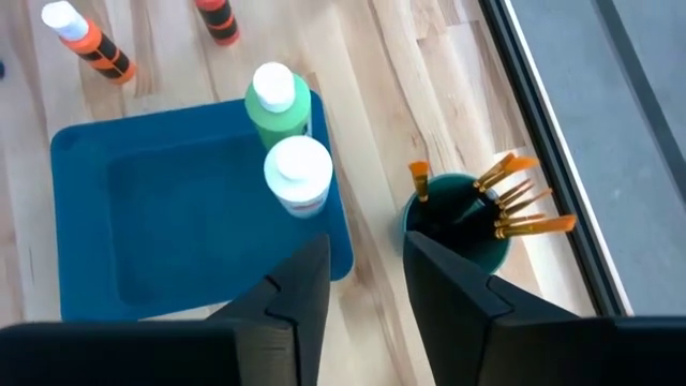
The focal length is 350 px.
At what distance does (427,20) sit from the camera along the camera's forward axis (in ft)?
1.430

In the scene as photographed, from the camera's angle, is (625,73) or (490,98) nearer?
(490,98)

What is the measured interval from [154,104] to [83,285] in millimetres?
204

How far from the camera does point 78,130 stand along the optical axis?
32.4cm

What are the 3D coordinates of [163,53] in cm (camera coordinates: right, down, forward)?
(-21.0, -16.1, 40.8)

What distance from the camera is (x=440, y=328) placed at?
3.09 inches

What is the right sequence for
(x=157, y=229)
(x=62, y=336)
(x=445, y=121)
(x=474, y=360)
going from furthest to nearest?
(x=445, y=121)
(x=157, y=229)
(x=474, y=360)
(x=62, y=336)

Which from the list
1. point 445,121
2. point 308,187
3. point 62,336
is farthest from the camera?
point 445,121

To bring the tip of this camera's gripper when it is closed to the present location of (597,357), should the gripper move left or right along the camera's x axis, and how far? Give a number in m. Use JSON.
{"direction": "right", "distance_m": 0.017}

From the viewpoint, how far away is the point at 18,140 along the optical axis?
0.379 metres

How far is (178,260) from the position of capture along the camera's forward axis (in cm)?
36.9

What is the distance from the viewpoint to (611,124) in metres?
1.358

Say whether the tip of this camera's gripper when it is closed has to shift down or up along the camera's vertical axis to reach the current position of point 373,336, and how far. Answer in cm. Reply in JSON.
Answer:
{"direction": "down", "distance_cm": 13.5}

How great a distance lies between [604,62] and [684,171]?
0.520 meters

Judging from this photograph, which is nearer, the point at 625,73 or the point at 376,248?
the point at 376,248

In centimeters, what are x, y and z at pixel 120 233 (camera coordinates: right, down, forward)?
(-23.6, 4.6, 37.0)

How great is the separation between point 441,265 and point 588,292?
1.342 feet

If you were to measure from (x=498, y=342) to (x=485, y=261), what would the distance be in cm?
24.4

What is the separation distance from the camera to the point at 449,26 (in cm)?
43.6

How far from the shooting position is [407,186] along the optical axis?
39.8cm

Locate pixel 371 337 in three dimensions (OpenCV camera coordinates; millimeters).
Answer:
(31, 155, 367)

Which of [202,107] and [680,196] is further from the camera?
[680,196]

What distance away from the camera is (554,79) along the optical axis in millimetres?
1376

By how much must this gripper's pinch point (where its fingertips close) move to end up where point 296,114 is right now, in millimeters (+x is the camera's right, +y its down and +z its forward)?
(-44, -74, 148)

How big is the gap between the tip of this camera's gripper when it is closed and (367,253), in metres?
0.279

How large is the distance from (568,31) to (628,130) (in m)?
0.465

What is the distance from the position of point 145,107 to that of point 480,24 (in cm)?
42.0
